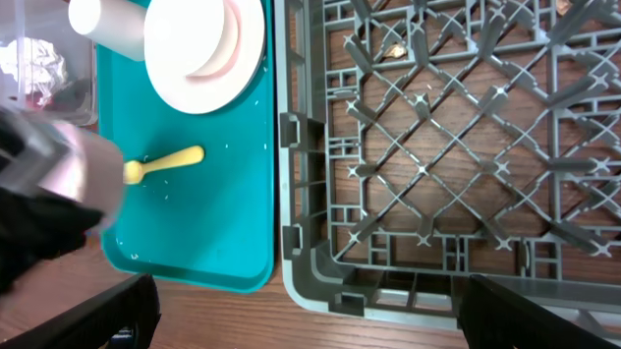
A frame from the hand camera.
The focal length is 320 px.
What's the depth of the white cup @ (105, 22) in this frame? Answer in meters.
0.381 meters or so.
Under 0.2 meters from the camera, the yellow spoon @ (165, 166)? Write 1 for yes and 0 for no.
0
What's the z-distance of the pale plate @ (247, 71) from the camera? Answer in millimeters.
It's about 375 millimeters away.
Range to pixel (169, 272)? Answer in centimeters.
Somewhere near 44.4 centimeters.
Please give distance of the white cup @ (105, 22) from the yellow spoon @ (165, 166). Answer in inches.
Best guess: 7.4 inches.
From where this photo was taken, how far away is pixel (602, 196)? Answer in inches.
Approximately 9.9 inches.
